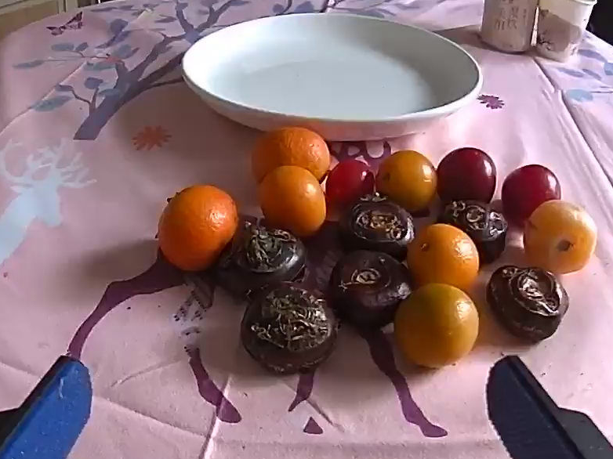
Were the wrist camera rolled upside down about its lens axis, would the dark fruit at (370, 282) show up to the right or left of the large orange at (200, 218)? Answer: left
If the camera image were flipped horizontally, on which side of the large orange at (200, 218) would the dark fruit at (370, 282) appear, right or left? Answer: left
